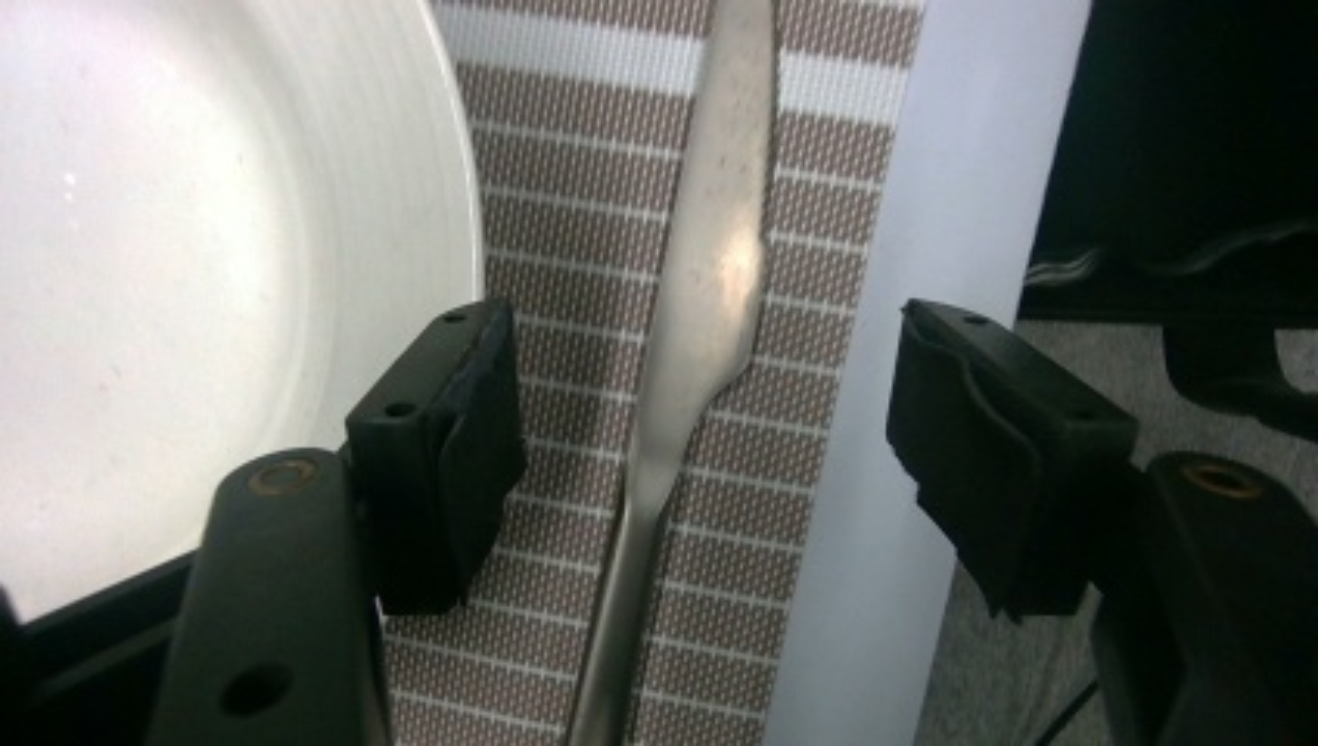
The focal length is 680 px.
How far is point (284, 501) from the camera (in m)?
0.067
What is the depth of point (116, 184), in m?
0.137
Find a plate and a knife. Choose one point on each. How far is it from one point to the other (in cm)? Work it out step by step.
Plate: pixel (240, 216), depth ≈ 13.6 cm
Knife: pixel (710, 281), depth ≈ 13.7 cm
Gap across the image ≈ 9.6 cm
Depth gap = 13.7 − 13.6 = 0.1 cm
Total distance = √(gap across the image² + depth gap²) = √(9.6² + 0.1²) = 9.6 cm
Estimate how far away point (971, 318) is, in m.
0.094
